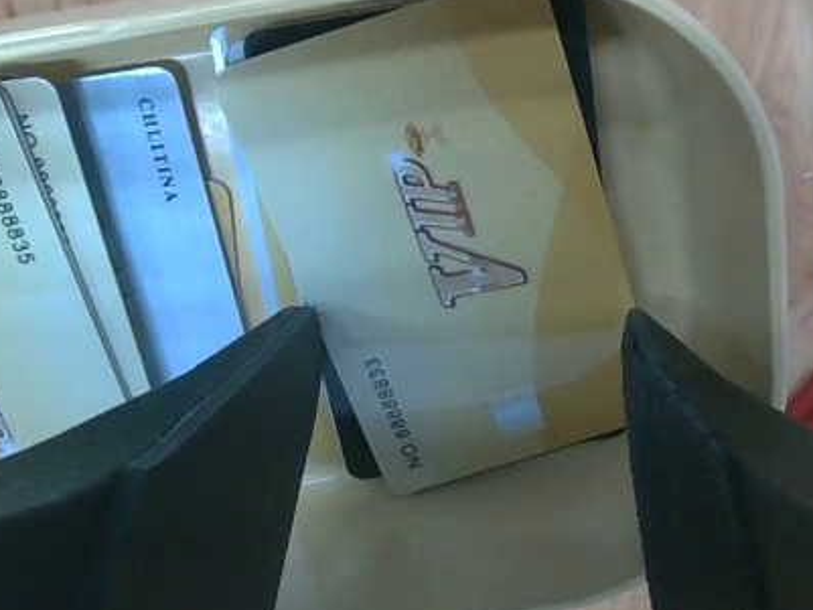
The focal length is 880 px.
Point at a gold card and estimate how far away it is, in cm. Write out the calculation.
Location: (406, 118)
Endpoints: (294, 285), (600, 190)
Span in pixels = √((600 - 294)² + (285 - 190)²) = 320 px
Actual span ≈ 5.4 cm
Depth = focal length × actual span / span in pixels = 880 × 5.4 / 320 = 14.8 cm
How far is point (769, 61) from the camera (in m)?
0.157
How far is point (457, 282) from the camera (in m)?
0.151
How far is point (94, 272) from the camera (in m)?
0.147
